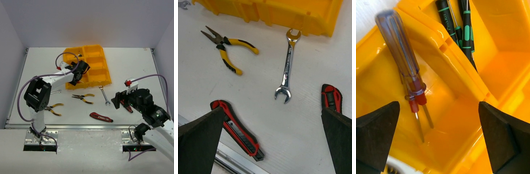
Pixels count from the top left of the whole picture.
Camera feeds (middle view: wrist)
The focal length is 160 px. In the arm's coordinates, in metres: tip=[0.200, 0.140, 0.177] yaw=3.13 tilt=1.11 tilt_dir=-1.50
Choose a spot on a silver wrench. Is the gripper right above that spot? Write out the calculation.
Silver wrench: at (287, 66)
Where the gripper would land: (287, 121)
Offset right in the picture ~ 0.003 m
Offset up in the picture ~ 0.117 m
Picture right, in the arm's axes = (cos(yaw), sin(yaw)) = (cos(3.13), sin(3.13)) = (-1.000, 0.012)
Picture up, in the arm's axes = (-sin(yaw), cos(yaw)) = (-0.012, -1.000)
Move = offset right * picture right + offset up * picture up = 0.003 * (-1.000, 0.012) + 0.117 * (-0.012, -1.000) = (-0.004, -0.117) m
New position = tip + move = (0.200, 0.140) + (-0.004, -0.117) = (0.196, 0.023) m
Length of the move = sqrt((-0.004)**2 + (-0.117)**2) = 0.117 m
Lined up (within 0.02 m)? 0.117 >= 0.02, so no
